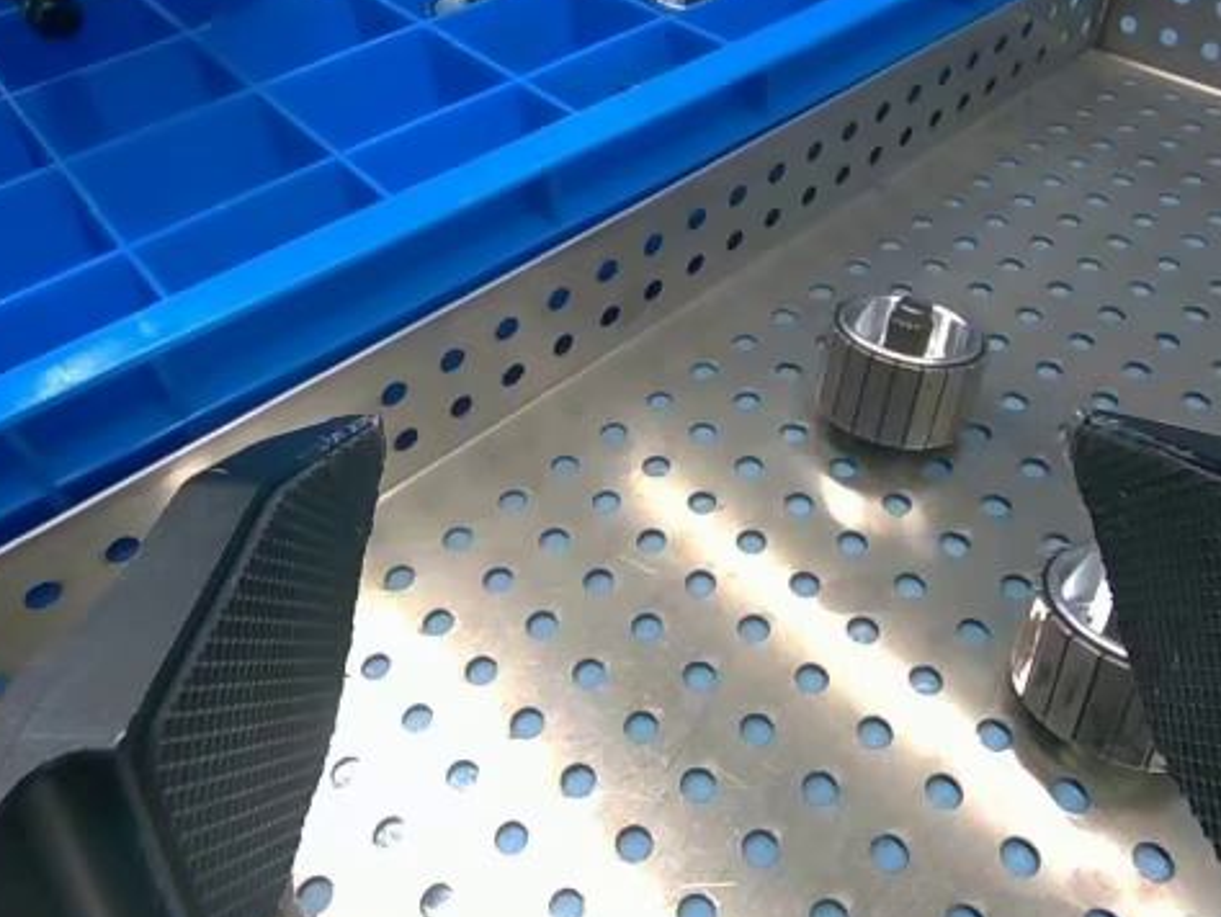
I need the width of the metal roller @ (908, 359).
approx. 36 millimetres
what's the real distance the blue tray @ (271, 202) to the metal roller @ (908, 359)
approx. 172 millimetres
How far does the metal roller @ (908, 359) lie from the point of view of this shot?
approx. 232 millimetres
